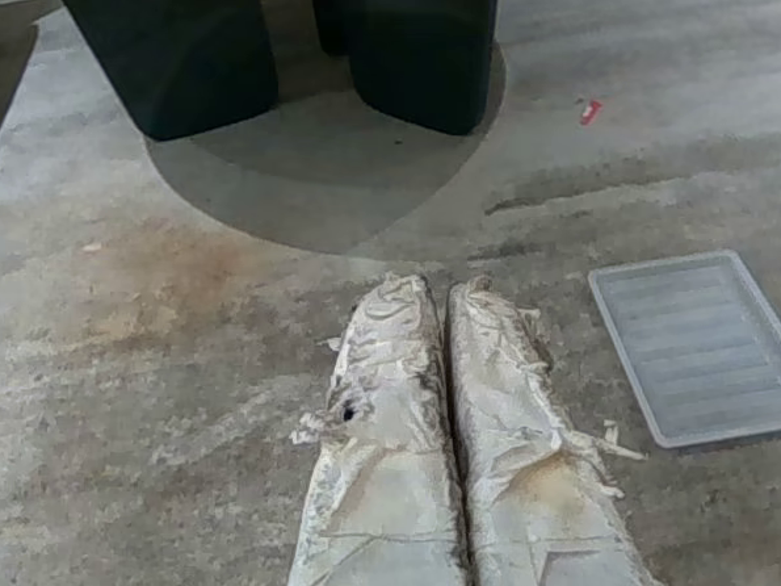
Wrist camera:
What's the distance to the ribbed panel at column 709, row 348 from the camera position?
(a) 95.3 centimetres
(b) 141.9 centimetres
(a) 95.3 centimetres

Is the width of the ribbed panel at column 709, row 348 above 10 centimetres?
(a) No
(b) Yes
(b) Yes

